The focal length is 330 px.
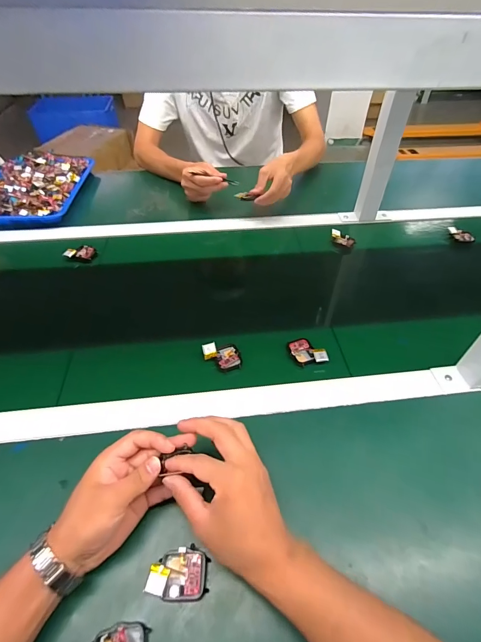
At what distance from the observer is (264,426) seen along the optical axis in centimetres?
43.0

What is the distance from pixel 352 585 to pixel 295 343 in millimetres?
291

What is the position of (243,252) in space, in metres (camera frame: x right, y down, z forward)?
(0.011, -0.180, 0.846)

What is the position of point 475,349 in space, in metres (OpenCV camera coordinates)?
(0.317, 0.036, 0.443)

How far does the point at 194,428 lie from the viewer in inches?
13.70

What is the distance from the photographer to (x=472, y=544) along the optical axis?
35.3 cm

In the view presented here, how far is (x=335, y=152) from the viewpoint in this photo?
8.136 feet

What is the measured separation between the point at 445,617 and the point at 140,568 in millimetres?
290

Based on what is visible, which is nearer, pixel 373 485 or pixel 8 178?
pixel 373 485

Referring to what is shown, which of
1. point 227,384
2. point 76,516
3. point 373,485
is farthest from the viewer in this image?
point 227,384

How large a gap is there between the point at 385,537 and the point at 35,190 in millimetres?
903

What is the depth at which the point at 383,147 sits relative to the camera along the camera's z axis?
2.030 ft

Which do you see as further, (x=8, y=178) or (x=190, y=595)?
(x=8, y=178)

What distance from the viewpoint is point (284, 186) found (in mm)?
694

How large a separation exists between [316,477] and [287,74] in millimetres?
391

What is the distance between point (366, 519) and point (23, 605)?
1.050 feet

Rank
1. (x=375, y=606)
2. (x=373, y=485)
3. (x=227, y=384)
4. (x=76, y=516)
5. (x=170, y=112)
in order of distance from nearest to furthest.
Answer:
(x=375, y=606) < (x=76, y=516) < (x=373, y=485) < (x=227, y=384) < (x=170, y=112)

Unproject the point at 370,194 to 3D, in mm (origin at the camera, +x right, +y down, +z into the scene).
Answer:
(275, -270, 682)

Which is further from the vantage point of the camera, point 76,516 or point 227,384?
point 227,384

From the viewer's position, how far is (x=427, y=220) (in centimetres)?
72.6

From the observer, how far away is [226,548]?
0.945 feet

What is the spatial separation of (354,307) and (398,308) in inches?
4.52

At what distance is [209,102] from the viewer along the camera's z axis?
862mm
